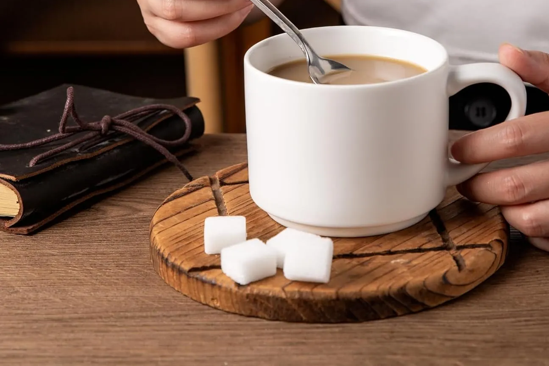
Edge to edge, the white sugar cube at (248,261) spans 0.7 inches.
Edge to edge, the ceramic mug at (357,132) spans 3.6 inches.
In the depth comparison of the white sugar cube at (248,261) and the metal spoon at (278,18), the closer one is the white sugar cube.
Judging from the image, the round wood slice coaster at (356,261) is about 5.9 inches long.
